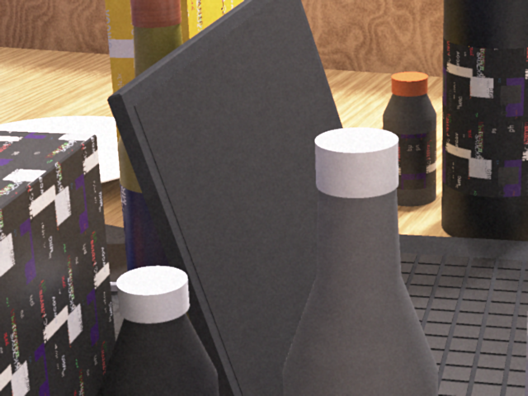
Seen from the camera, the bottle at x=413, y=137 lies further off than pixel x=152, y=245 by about 26 centimeters.
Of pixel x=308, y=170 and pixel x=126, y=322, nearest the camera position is pixel x=126, y=322.
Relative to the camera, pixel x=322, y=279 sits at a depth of 45 centimeters.
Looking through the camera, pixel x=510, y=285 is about 84 centimeters away.
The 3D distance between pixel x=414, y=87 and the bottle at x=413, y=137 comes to 4 centimeters.
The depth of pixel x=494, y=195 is 93 centimeters.
